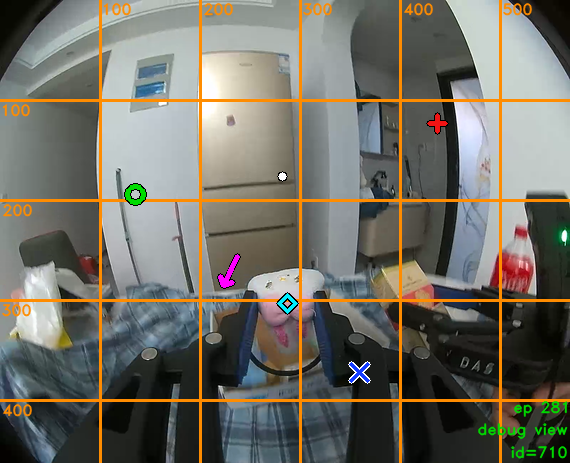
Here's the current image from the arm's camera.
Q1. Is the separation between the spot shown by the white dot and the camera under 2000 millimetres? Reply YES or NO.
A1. YES

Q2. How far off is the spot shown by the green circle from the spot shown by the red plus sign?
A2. 2692 millimetres

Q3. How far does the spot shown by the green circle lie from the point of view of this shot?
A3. 1348 millimetres

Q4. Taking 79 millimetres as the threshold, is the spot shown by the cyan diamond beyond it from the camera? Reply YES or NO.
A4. YES

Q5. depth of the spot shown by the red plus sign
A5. 1478 millimetres

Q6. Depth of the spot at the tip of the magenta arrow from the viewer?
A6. 1224 millimetres

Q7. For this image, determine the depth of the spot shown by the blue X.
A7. 60 millimetres

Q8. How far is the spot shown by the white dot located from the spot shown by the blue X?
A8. 1166 millimetres

